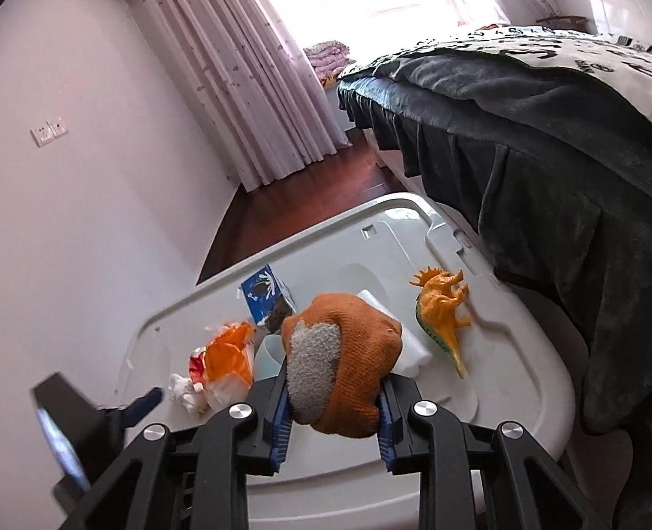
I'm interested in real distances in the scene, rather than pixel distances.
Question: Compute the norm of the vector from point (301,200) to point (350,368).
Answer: Approx. 1.662 m.

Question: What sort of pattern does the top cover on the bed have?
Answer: It has black markings scattered over a pale background.

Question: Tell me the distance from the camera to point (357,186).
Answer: Approx. 1.523 m.

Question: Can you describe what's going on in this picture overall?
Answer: A black gripper is holding a bundle of fabric over a pale plastic surface in a bedroom. Several small items, including a toy dinosaur and some crumpled packaging, sit on the surface. A bed with dark bedding is on the right, and a curtained window is in the background.

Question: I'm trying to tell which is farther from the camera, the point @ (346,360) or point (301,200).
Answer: Point (301,200).

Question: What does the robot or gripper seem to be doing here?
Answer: Picking up or placing a fabric bundle

